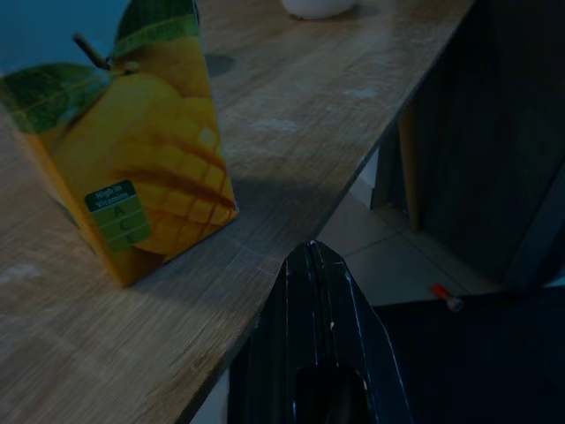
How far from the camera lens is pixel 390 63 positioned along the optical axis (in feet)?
1.298

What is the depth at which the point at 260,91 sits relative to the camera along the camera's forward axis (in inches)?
14.02

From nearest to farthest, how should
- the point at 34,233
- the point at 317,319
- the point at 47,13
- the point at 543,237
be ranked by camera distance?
the point at 317,319 < the point at 47,13 < the point at 34,233 < the point at 543,237

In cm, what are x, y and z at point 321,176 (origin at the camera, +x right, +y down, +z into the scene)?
(2.6, -2.4, 23.4)

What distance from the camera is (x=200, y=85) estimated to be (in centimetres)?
15.0

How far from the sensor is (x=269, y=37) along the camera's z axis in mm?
522

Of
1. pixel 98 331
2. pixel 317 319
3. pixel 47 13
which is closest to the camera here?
pixel 317 319

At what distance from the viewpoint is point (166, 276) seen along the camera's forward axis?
170 mm

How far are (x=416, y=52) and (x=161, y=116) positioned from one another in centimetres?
38.0

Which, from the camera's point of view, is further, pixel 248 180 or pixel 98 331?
pixel 248 180

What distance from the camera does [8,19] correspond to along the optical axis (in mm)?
101

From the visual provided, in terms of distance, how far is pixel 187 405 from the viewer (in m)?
0.122

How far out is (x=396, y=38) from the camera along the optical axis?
46.8 cm

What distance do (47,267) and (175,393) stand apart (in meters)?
0.107

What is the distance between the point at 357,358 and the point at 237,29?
0.619 meters

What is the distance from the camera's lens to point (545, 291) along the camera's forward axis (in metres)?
0.990

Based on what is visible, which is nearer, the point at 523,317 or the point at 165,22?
the point at 165,22

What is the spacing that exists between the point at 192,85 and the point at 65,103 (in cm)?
4.9

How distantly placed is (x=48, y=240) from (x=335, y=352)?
0.638ft

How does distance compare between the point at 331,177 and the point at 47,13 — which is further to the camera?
the point at 331,177

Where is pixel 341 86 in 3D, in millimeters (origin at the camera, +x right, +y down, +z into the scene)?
(59, -128, 352)

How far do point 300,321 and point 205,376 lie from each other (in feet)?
0.254

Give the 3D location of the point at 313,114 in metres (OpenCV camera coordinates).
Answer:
(0.027, -0.086, 0.306)
